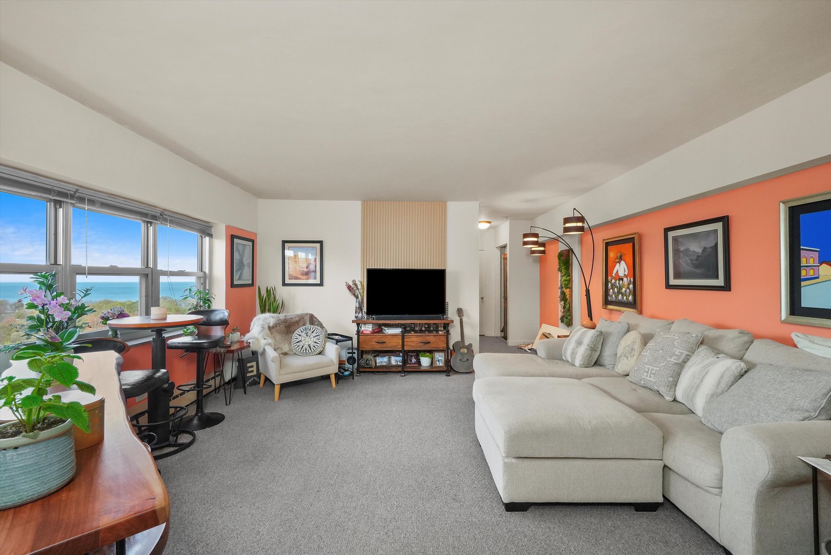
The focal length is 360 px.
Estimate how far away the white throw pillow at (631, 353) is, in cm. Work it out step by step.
Edges: (639, 332), (616, 372)
Real span ~ 39.6 cm
Span in the image = sqrt((639 - 616)**2 + (372 - 332)**2) = 46 px
Distance from the camera = focal length * real span / span in the image = 360 * 39.6 / 46 = 309.9 cm
